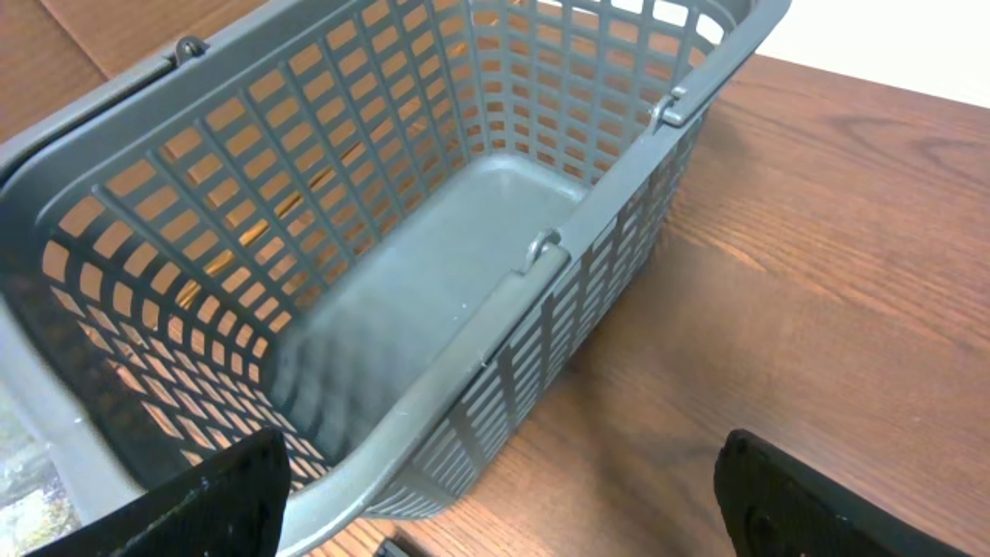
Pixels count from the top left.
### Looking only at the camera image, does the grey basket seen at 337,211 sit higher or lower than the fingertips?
Higher.

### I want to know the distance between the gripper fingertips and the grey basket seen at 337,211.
407 mm.

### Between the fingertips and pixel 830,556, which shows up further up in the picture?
The fingertips.

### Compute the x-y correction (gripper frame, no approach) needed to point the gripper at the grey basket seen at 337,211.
148 mm to the left / 75 mm down.

